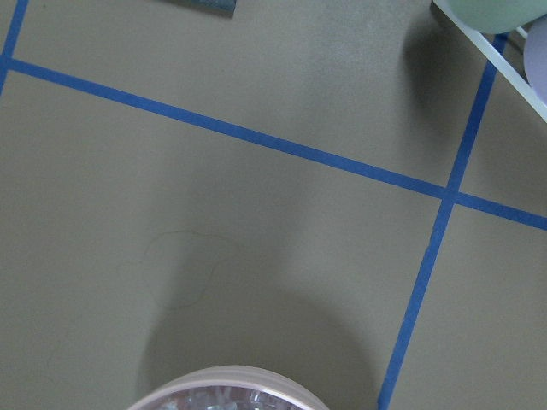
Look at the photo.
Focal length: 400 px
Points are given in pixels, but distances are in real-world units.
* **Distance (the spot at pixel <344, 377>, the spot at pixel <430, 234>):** 13.7 centimetres
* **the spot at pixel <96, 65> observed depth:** 33.9 centimetres
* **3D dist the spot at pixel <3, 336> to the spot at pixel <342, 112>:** 35.3 centimetres
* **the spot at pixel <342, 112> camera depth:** 32.5 centimetres
